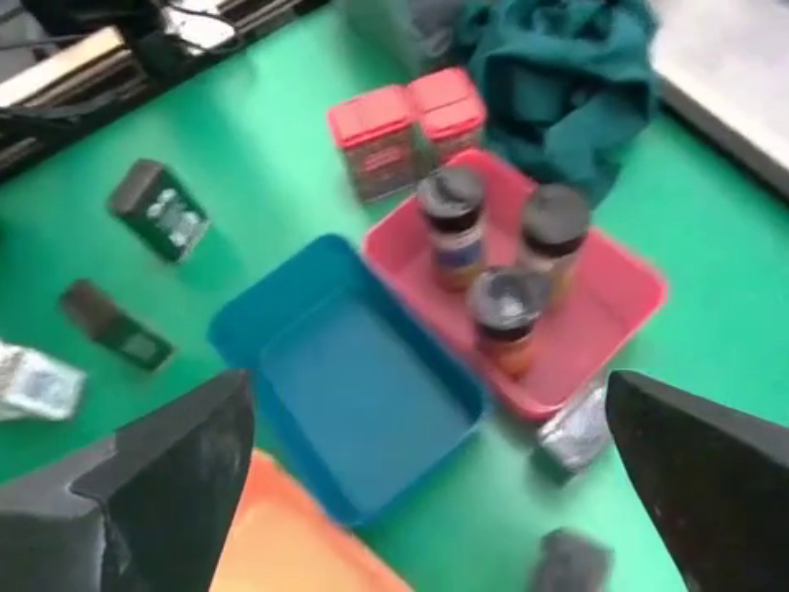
Question: Depth of the pink tray at (x=625, y=296) from the viewer in cm? Format: JSON
Answer: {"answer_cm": 38.2}

Question: The pink tray at (x=625, y=296) — left of the gripper or not? Format: JSON
Answer: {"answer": false}

